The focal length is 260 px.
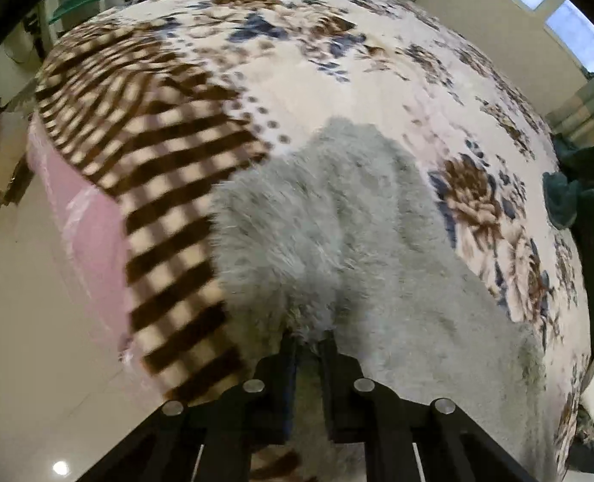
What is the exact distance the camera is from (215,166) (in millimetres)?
194

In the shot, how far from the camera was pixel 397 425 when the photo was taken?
4.9 centimetres

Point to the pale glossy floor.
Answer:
(25, 338)

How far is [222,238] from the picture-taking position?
0.14m

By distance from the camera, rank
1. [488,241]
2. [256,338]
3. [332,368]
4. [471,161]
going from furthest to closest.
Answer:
1. [471,161]
2. [488,241]
3. [256,338]
4. [332,368]

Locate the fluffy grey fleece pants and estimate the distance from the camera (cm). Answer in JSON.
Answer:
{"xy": [345, 240], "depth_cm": 14.1}

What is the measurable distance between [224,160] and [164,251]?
0.284ft

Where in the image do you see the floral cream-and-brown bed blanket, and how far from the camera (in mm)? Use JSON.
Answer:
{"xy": [345, 73], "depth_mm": 308}

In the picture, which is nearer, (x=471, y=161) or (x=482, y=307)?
(x=482, y=307)

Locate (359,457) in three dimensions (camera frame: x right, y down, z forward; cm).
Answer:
(4.1, 14.5, 12.6)

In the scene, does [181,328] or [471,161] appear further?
[471,161]

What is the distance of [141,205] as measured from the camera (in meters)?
0.17

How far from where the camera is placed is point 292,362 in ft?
0.27

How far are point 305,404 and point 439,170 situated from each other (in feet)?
0.97

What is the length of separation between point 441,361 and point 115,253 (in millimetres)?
256

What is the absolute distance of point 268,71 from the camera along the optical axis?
0.27 meters

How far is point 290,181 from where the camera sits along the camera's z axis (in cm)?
14.4

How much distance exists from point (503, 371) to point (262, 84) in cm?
40.0

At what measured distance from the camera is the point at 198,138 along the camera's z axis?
0.646 feet

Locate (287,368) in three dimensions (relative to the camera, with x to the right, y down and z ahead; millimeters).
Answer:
(-3, 42, 78)
